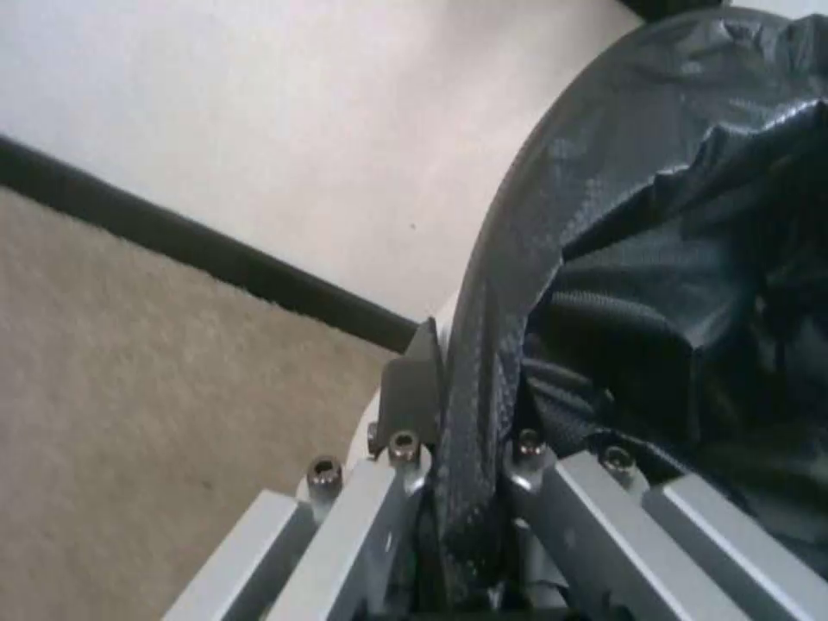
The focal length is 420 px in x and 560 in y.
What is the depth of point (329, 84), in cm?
40.8
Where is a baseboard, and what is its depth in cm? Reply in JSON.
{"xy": [35, 175], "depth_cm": 46.5}
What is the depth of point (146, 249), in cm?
52.0
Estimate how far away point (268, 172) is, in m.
0.469
